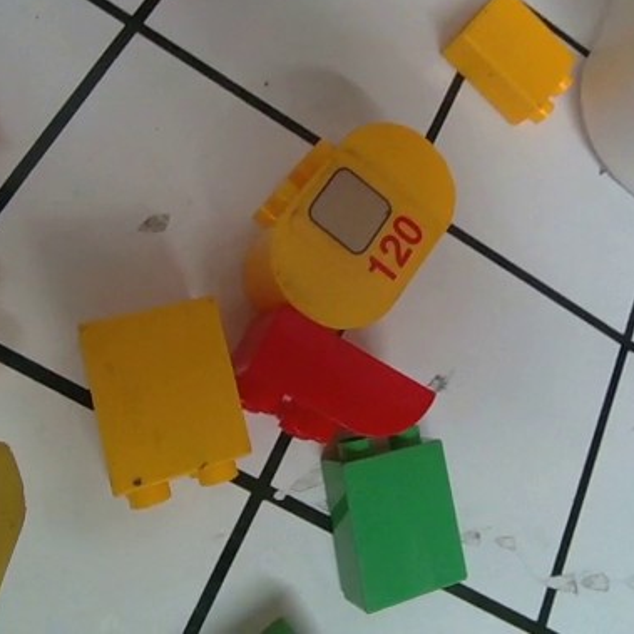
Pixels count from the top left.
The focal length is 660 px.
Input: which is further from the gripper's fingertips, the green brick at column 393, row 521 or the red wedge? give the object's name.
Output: the green brick
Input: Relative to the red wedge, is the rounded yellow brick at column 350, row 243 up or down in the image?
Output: up
